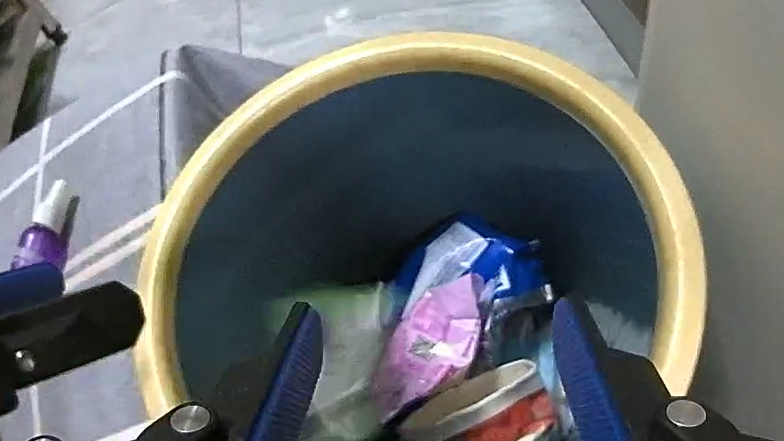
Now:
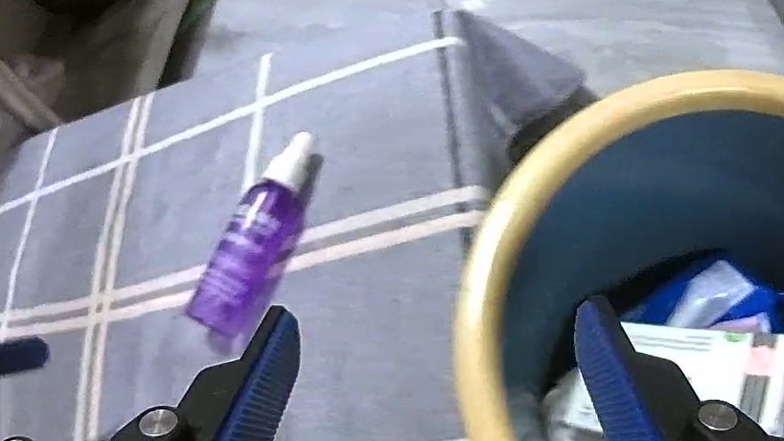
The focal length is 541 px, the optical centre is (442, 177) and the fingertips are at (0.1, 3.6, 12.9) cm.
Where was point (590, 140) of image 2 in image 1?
[240, 137]
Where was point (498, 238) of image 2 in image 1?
[161, 242]
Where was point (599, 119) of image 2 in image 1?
[246, 115]
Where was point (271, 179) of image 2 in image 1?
[37, 223]
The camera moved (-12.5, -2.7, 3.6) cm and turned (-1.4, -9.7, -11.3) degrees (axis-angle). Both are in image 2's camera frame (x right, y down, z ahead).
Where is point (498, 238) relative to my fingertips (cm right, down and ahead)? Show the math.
In image 1: (161, 242)
Lens distortion: too large to triangulate
Estimated depth ≈ 23.2 cm
Right of the camera = (x - centre x) × depth / focal length = (498 - 442) × 23.2 / 541 = 2.4 cm
Down from the camera = (y - centre y) × depth / focal length = (238 - 177) × 23.2 / 541 = 2.6 cm
Offset = (right, down, depth) - fingertips = (2.4, 2.6, 23.2) - (0.1, 3.6, 12.9) = (2.3, -1.0, 10.3) cm
Between the fingers? no
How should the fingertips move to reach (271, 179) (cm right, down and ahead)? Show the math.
In image 1: (37, 223)
Lens distortion: too large to triangulate
Estimated depth ≈ 29.4 cm
Right of the camera ≈ -9.6 cm
Down from the camera ≈ 0.1 cm
Offset = (right, down, depth) - fingertips = (-9.6, 0.1, 29.4) - (0.1, 3.6, 12.9) = (-9.7, -3.5, 16.5) cm
Between the fingers? no
